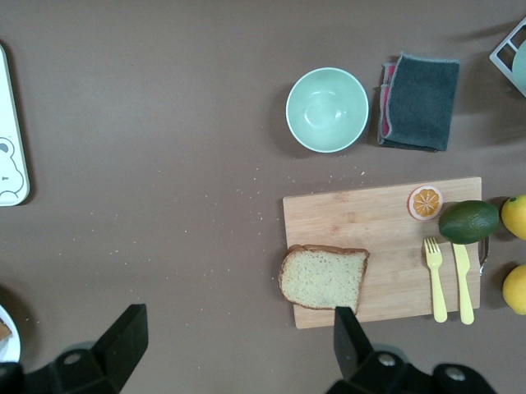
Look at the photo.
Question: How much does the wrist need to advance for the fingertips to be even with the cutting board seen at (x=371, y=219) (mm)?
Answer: ~365 millimeters

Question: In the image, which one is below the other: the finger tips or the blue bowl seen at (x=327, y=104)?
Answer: the finger tips

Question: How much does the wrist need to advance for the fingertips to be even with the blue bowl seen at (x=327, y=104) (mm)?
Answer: ~350 millimeters

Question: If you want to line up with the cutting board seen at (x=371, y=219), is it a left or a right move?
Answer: right

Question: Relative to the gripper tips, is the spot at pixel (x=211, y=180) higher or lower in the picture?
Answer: higher

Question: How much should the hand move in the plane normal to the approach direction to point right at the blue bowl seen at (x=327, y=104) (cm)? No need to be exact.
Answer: 11 centimeters to the right and 17 centimeters up

